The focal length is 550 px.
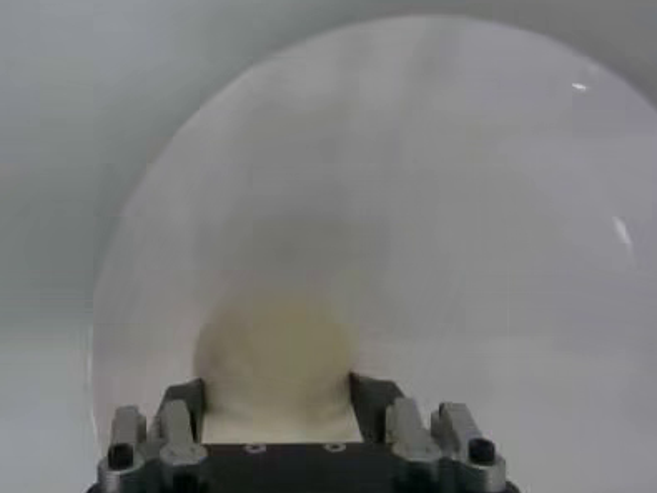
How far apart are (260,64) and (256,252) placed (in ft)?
0.27

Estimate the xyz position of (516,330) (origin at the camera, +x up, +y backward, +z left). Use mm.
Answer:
(-42, -285, -92)

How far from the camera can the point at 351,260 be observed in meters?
0.27

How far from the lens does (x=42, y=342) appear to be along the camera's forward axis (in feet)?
0.81

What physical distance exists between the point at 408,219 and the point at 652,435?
165 millimetres

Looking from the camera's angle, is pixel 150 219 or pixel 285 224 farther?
pixel 285 224

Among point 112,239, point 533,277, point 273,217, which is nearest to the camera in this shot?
point 112,239

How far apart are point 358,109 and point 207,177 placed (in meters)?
0.07

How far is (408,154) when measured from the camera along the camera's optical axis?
26.5cm

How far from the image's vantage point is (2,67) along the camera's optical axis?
239 mm

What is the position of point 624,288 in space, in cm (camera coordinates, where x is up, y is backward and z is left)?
(-2.1, -28.9, -14.4)

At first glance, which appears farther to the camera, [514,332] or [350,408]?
[514,332]

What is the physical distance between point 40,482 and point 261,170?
0.616ft

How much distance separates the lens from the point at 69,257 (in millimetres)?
248

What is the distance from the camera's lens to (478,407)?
0.28 m

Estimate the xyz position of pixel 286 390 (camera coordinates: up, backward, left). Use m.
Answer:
(-0.060, -0.228, 0.018)

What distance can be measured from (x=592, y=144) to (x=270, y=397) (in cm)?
19.2

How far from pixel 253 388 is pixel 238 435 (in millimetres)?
20

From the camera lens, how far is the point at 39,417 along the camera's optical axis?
249 millimetres

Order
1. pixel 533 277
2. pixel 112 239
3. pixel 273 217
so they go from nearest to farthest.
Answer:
pixel 112 239 < pixel 273 217 < pixel 533 277

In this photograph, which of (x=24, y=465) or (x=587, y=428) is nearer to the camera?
(x=24, y=465)

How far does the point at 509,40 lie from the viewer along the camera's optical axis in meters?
0.26

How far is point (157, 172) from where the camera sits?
0.23 m
